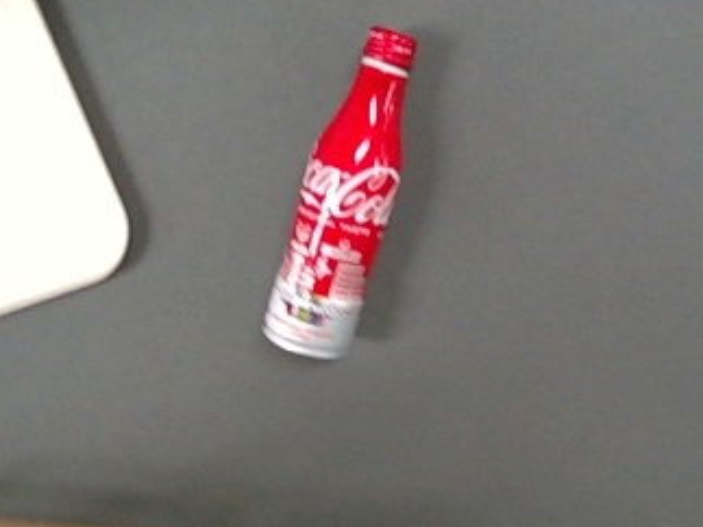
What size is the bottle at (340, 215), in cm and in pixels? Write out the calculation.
True size ~ 18.5 cm
Opposite edges: (301, 354), (393, 32)
Size in the image = sqrt((393 - 301)**2 + (354 - 32)**2) = 335 px
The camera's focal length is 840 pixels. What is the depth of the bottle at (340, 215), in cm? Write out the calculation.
Depth = focal length * true size / size in the image = 840 * 18.5 / 335 = 46.4 cm
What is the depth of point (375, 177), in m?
0.453
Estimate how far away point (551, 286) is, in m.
0.521
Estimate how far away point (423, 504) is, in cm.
55.6
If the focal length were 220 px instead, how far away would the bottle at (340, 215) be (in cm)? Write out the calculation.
Depth = focal length * true size / size in the image = 220 * 18.5 / 335 = 12.1 cm
